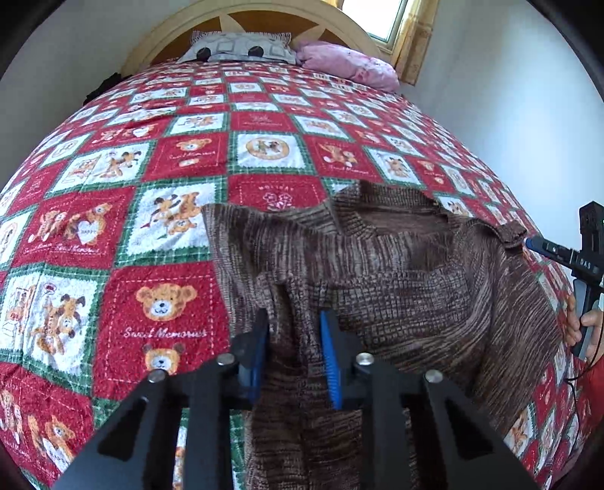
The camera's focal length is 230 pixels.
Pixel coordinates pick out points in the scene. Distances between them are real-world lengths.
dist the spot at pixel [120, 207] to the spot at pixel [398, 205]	28.0 cm
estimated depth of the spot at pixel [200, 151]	22.6 cm
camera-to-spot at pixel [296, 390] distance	10.0 cm
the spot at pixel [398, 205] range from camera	23.0 cm
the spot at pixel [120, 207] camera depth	16.2 cm
